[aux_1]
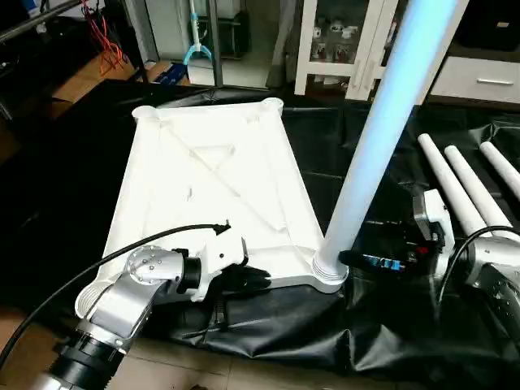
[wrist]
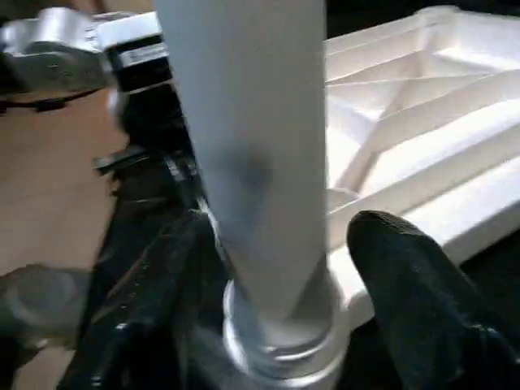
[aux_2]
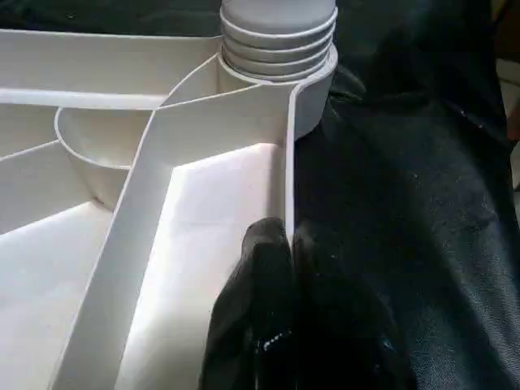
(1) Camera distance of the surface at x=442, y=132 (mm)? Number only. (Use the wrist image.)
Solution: 291
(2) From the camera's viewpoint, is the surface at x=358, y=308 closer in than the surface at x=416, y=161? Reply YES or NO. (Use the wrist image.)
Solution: YES
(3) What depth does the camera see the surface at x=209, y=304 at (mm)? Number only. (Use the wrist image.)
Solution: 199
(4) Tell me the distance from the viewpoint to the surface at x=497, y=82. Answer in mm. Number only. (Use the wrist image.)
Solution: 337
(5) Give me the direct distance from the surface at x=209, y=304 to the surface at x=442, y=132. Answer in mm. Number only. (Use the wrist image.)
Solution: 251
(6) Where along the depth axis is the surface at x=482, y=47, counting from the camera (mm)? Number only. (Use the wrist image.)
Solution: 445
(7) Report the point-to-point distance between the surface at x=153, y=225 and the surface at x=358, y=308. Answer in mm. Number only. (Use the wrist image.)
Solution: 168
